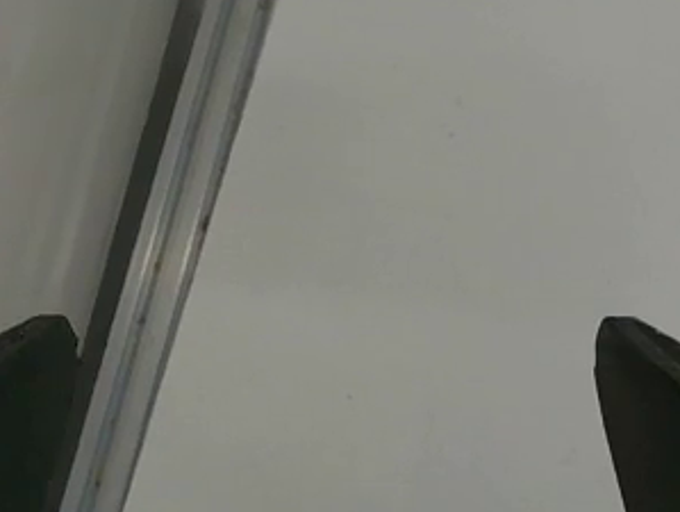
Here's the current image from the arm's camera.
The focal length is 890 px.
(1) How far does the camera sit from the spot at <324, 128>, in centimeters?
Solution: Depth: 40.9 cm.
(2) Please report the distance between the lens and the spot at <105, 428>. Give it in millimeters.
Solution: I'd say 419 mm.
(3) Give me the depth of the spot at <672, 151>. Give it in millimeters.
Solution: I'd say 357 mm.
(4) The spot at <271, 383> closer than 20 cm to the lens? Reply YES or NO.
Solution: NO
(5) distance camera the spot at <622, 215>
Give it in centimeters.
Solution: Depth: 35.7 cm.
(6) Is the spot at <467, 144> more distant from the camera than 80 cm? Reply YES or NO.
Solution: NO
